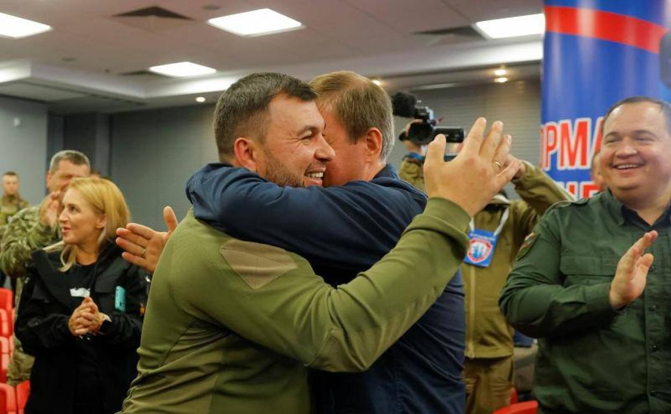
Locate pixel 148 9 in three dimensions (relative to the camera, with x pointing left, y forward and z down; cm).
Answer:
(189, 650, -199)

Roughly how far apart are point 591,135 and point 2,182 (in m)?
9.17

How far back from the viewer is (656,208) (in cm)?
173

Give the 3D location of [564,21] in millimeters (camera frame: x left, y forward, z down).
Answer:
(-1272, 3570, -1030)

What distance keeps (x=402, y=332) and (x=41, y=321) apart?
76.7 inches

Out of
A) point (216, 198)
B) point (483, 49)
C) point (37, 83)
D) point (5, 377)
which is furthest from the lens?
point (37, 83)

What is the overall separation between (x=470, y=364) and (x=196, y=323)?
2.26m

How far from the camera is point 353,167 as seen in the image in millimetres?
1349

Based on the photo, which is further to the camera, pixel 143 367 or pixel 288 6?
pixel 288 6

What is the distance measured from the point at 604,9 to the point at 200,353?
314 centimetres

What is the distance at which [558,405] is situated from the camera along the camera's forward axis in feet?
5.43

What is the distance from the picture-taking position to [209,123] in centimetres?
1138

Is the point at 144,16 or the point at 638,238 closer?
the point at 638,238

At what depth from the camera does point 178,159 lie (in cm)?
1185

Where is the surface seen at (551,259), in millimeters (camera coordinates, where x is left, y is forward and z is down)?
(-595, 1770, 144)

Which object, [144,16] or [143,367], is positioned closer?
[143,367]

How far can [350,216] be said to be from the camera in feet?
3.58

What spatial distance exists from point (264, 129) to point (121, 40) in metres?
7.24

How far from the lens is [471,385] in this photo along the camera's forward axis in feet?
10.2

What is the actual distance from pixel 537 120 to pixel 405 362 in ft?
26.3

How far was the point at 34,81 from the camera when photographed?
376 inches

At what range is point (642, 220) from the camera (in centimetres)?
171

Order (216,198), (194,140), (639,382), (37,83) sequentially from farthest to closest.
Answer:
1. (194,140)
2. (37,83)
3. (639,382)
4. (216,198)
